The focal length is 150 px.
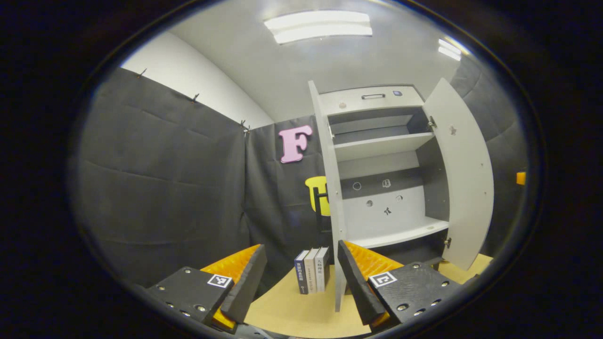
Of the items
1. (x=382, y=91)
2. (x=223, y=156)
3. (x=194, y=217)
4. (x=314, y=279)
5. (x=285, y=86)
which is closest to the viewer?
(x=314, y=279)

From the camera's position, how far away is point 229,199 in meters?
1.05

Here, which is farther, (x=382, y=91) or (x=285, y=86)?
(x=285, y=86)

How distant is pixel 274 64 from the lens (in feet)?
4.82

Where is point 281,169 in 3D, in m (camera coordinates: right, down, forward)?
(-0.136, -0.020, 1.065)

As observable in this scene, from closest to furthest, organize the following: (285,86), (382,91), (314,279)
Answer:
(314,279) → (382,91) → (285,86)

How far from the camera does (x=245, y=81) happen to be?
1.74 meters

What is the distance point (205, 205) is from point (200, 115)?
0.82m

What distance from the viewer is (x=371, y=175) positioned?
27.72 inches

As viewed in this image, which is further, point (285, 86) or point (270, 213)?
point (285, 86)

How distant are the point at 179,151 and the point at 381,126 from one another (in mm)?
1274

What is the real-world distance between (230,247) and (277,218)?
1.653 feet

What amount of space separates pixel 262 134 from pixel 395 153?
3.180 feet

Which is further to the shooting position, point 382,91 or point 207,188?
point 207,188

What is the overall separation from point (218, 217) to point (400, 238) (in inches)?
45.38

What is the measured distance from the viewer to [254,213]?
40.42 inches

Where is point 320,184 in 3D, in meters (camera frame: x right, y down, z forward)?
(0.129, 0.095, 0.987)

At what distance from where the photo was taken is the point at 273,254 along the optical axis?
94.5cm

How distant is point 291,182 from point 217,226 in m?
0.68

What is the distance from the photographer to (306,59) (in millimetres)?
1370

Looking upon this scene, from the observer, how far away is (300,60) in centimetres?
140.9

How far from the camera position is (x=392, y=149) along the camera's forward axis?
63.4 cm

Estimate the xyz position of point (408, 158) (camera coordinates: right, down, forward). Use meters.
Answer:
(0.587, -0.083, 0.674)
